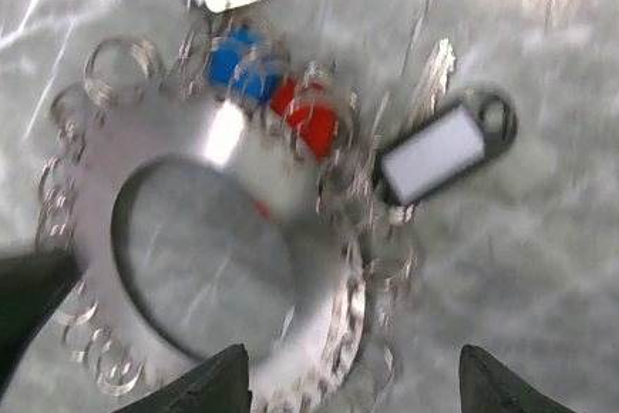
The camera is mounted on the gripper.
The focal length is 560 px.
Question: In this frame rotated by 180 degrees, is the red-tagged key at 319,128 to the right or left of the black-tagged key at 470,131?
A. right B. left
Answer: A

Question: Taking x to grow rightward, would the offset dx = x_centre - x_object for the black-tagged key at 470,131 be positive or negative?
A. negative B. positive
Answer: A

